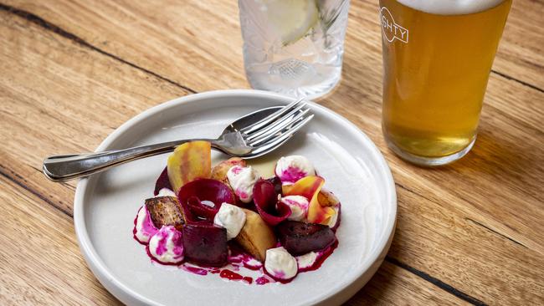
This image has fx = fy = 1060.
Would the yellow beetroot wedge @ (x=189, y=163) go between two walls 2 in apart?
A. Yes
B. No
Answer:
A.
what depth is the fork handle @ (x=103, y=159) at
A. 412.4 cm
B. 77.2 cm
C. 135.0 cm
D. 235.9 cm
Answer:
B.
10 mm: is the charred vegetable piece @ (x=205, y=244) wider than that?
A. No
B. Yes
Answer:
B.
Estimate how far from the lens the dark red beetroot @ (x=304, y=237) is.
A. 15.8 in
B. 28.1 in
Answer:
B.
